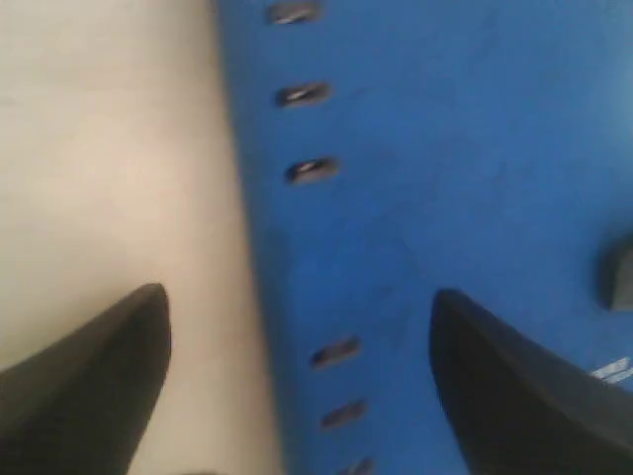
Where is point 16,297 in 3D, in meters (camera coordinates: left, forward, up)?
(0.063, 0.104, -0.017)

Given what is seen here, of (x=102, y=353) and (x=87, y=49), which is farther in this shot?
(x=87, y=49)

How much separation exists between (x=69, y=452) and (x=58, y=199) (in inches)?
2.30

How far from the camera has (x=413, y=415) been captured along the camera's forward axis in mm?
161

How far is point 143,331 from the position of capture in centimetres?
10.0

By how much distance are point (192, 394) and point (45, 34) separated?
0.314ft

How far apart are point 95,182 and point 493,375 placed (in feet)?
0.314

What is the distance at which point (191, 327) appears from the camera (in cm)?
13.3

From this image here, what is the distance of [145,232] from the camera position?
0.406 feet

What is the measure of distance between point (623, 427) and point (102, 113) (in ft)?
0.382

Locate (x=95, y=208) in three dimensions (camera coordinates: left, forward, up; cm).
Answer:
(5.2, 11.5, 0.2)

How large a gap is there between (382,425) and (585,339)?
0.085m

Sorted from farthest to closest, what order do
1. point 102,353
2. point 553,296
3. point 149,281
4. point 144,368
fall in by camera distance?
point 553,296, point 149,281, point 144,368, point 102,353

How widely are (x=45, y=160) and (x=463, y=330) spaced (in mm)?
98

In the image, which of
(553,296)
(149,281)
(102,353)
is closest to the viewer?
(102,353)

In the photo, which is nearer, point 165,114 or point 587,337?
point 165,114

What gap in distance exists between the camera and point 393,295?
15.3 centimetres

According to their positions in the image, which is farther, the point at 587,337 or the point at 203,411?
the point at 587,337

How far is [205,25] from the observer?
135 mm

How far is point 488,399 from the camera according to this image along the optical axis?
3.65 inches

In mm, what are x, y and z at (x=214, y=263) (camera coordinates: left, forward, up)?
(28, 138, -14)

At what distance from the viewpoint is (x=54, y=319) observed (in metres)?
0.110

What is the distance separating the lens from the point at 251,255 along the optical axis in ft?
0.475
